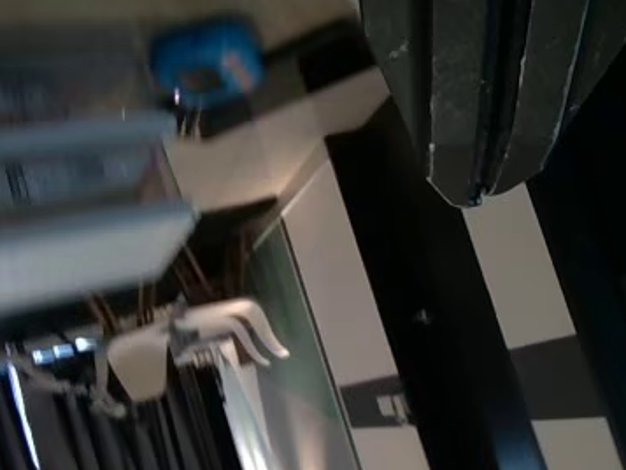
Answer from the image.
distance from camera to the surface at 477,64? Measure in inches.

3.0

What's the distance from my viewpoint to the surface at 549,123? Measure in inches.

3.1

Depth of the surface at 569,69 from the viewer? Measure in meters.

0.073

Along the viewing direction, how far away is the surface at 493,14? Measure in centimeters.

7.0

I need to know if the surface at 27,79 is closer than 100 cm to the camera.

Yes.

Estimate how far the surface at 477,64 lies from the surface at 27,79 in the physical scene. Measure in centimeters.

45.1

